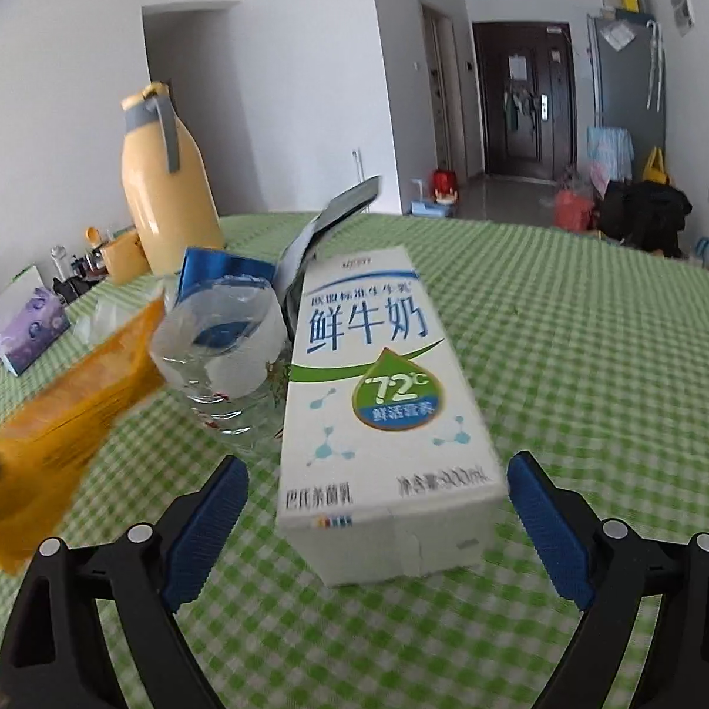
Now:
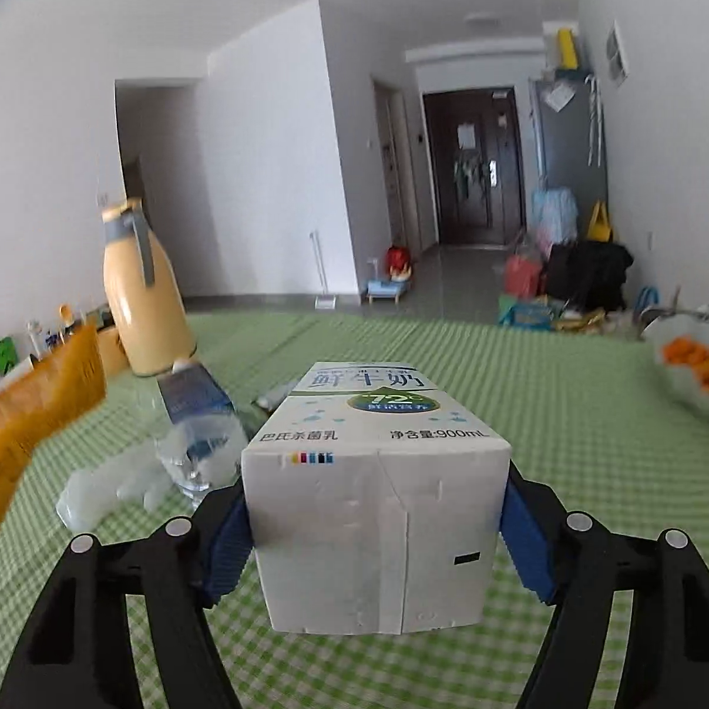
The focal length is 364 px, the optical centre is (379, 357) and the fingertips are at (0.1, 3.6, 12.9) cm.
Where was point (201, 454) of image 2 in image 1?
[215, 347]
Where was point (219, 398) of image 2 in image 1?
[249, 268]
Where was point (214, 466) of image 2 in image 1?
[231, 369]
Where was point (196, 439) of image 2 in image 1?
[210, 322]
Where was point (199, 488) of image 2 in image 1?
[207, 400]
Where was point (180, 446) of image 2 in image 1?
[184, 334]
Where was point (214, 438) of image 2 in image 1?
[237, 323]
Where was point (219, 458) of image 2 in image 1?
[240, 354]
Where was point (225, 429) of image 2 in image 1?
[255, 310]
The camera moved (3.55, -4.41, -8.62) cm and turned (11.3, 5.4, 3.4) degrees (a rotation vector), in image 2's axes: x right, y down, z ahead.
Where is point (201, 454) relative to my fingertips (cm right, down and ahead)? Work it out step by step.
Same point in image 1: (215, 347)
Lens distortion: too large to triangulate
Estimated depth ≈ 23.8 cm
Right of the camera ≈ -13.1 cm
Down from the camera ≈ 7.2 cm
Offset = (right, down, depth) - fingertips = (-13.1, 7.2, 23.8) - (0.1, 3.6, 12.9) = (-13.2, 3.6, 10.9) cm
Between the fingers? no
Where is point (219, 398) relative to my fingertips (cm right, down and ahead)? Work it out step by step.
Same point in image 1: (249, 268)
Lens distortion: too large to triangulate
Estimated depth ≈ 29.6 cm
Right of the camera ≈ -14.1 cm
Down from the camera ≈ 3.6 cm
Offset = (right, down, depth) - fingertips = (-14.1, 3.6, 29.6) - (0.1, 3.6, 12.9) = (-14.2, 0.0, 16.7) cm
Between the fingers? no
